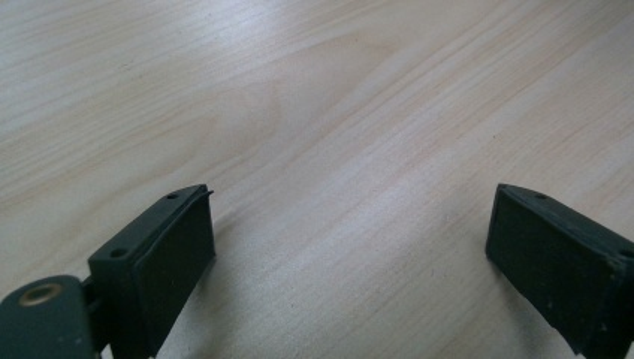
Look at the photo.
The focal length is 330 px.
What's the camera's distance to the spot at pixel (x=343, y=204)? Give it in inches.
4.4 inches
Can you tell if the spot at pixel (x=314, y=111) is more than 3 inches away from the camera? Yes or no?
yes
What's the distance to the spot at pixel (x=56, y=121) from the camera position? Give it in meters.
0.128 meters
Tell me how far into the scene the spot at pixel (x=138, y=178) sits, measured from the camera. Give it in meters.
0.115 meters
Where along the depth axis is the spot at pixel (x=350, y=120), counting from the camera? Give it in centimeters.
12.7 centimeters
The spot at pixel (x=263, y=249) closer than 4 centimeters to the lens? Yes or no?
no
